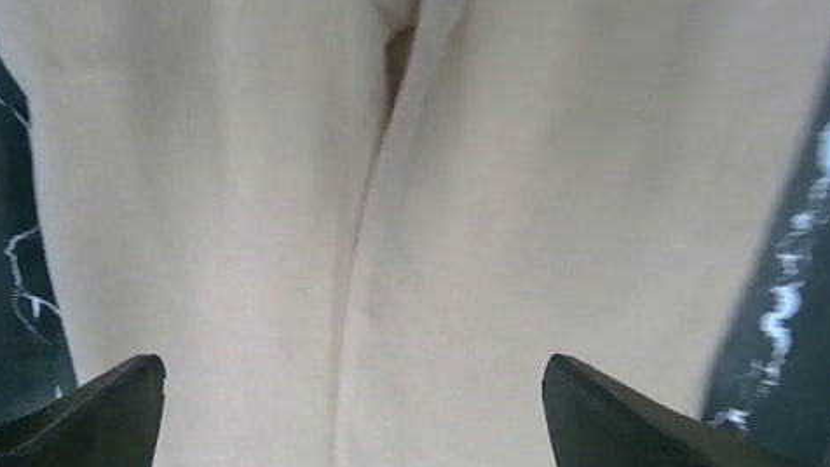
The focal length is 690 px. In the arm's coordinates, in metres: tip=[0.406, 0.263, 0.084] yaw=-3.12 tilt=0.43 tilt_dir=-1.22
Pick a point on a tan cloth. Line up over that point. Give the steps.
Tan cloth: pixel (354, 311)
Where the gripper would land: (383, 258)
Error right in the picture ≈ -0.008 m
Error up in the picture ≈ -0.020 m
Picture right, in the arm's axes = (cos(yaw), sin(yaw)) = (cos(-3.12), sin(-3.12)) = (-1.000, -0.022)
Picture up, in the arm's axes = (-sin(yaw), cos(yaw)) = (0.022, -1.000)
Move = error right * picture right + error up * picture up = -0.008 * (-1.000, -0.022) + (-0.020) * (0.022, -1.000) = (0.008, 0.020) m
Goal = tip + move = (0.406, 0.263) + (0.008, 0.020) = (0.414, 0.283) m
Length of the move = sqrt(0.008^2 + 0.020^2) = 0.022 m
Lined up already (within 0.02 m)? 0.022 >= 0.02, so no
